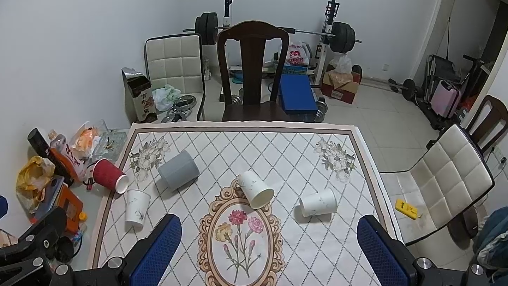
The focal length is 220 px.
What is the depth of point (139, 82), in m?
1.016
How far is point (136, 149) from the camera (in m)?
0.676
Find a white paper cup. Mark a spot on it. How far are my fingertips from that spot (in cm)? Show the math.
Where the fingertips would meet: pixel (270, 214), depth ≈ 12.9 cm
White paper cup: pixel (257, 191), depth ≈ 53.9 cm
Ahead = object depth - fingertip depth = 53.9 - 12.9 = 41.0 cm
Right of the fingertips ≈ -2.9 cm
Down from the fingertips ≈ 5.5 cm
Straight-line distance = √(ahead² + right² + down²) = √(41.0² + (-2.9)² + 5.5²) = 41.5 cm
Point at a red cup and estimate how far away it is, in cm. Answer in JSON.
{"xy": [108, 175], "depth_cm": 51.8}
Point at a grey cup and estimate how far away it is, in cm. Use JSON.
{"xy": [181, 168], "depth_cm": 55.7}
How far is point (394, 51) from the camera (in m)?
2.276
